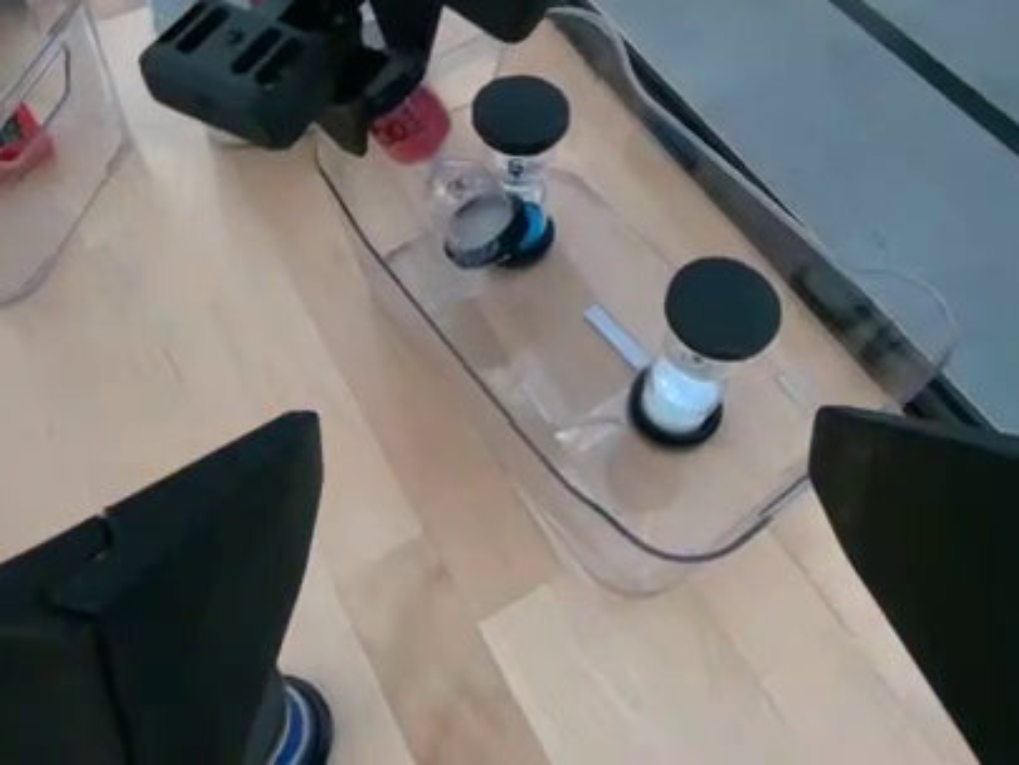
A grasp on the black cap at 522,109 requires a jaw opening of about 4 cm.
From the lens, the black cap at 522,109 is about 38 cm away.
